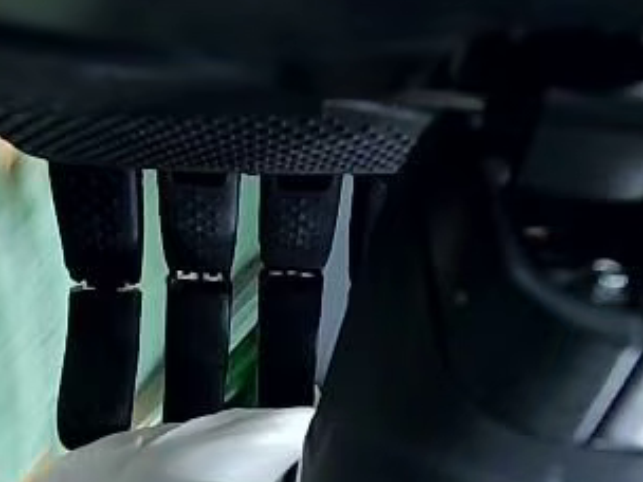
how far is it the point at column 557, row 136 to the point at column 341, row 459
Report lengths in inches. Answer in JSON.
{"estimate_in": 1.4}
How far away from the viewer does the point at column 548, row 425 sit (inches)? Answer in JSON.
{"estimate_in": 2.0}
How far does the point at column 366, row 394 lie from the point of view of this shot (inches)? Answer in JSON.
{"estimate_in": 2.4}
